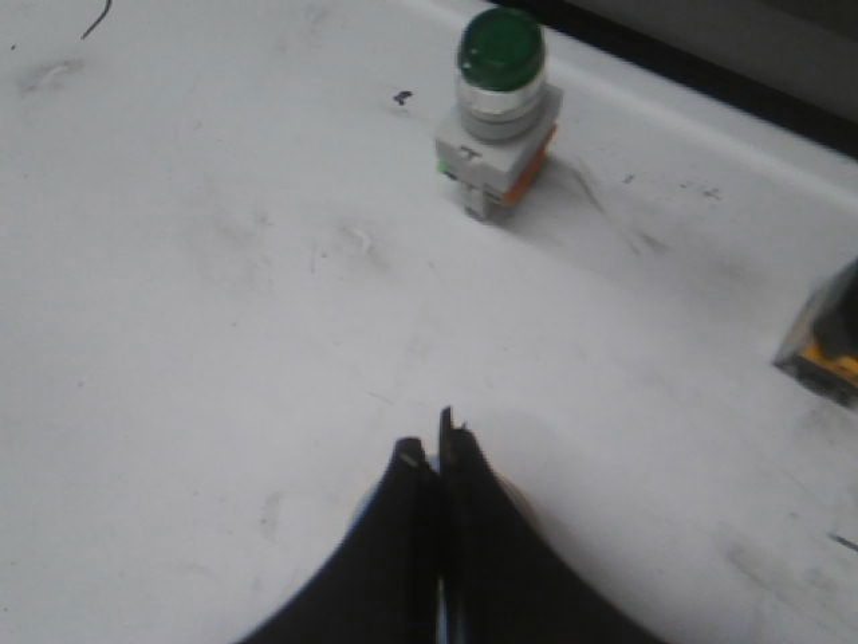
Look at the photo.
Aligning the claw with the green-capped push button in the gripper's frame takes 1.8 cm right and 7.3 cm up.
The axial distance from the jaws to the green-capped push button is 10.4 cm.
